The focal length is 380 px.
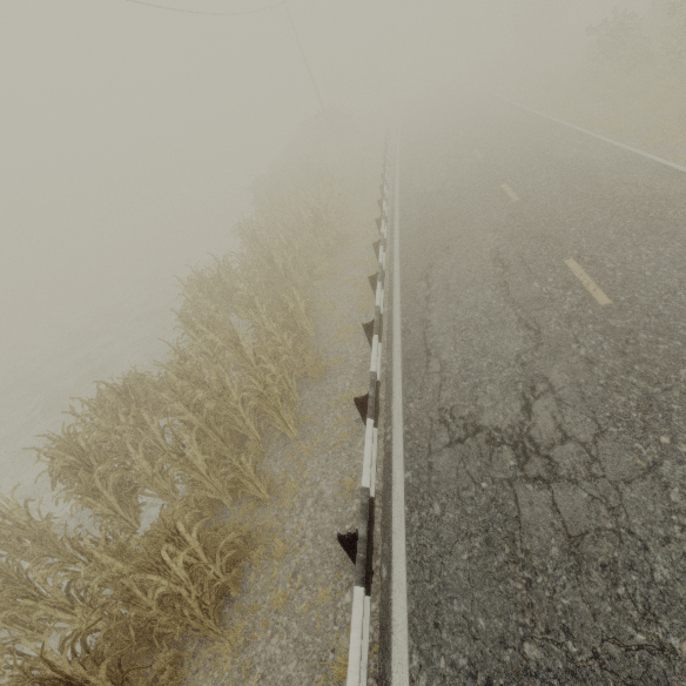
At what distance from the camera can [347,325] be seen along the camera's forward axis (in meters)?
8.98

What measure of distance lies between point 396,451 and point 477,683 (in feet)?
8.77

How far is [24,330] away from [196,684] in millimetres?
26890

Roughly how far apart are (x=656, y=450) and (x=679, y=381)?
3.87 feet

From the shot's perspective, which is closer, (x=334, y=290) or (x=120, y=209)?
(x=334, y=290)

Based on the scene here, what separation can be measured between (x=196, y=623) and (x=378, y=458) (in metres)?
3.04

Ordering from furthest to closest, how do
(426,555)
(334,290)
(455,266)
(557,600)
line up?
1. (334,290)
2. (455,266)
3. (426,555)
4. (557,600)

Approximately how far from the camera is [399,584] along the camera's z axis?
4.27 meters

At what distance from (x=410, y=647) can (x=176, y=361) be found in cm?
611

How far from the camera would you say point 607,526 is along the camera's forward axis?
12.9 ft

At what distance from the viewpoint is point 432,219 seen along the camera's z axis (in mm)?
12304

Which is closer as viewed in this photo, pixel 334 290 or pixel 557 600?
pixel 557 600

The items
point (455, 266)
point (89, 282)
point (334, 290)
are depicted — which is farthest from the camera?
point (89, 282)

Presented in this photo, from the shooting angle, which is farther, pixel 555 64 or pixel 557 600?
pixel 555 64

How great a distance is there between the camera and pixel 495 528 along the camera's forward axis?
433 cm

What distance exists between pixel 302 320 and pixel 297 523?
16.1ft

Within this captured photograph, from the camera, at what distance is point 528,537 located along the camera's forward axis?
4.14m

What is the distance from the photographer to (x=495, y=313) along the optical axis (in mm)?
7299

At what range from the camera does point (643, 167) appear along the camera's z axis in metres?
10.2

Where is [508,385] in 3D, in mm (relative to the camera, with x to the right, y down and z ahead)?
(2513, 646, 5820)
